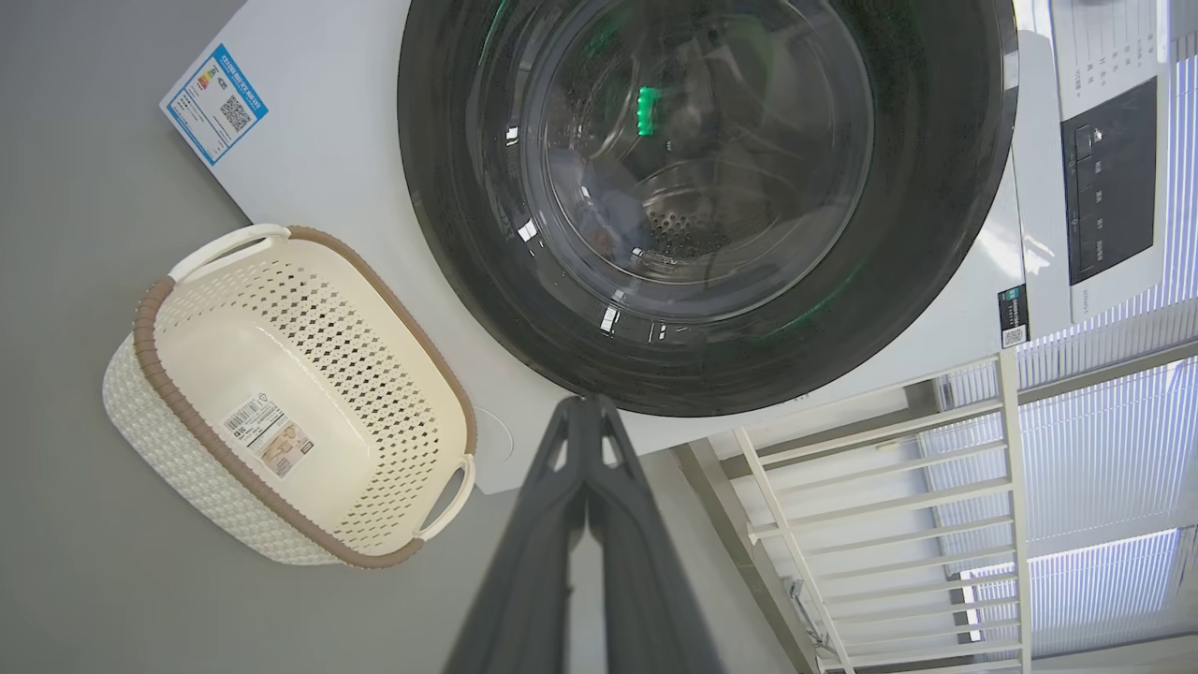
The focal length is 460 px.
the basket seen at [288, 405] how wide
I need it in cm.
27.7 centimeters

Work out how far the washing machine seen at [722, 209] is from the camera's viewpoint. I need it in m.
0.418 meters

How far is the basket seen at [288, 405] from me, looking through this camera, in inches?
18.1 inches

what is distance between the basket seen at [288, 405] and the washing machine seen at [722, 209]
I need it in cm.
47.1 centimeters

